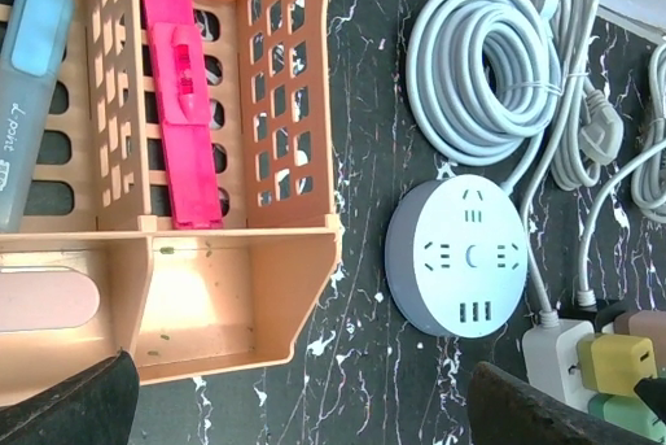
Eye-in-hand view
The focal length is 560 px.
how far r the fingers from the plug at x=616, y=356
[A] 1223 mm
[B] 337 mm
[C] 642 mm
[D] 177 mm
B
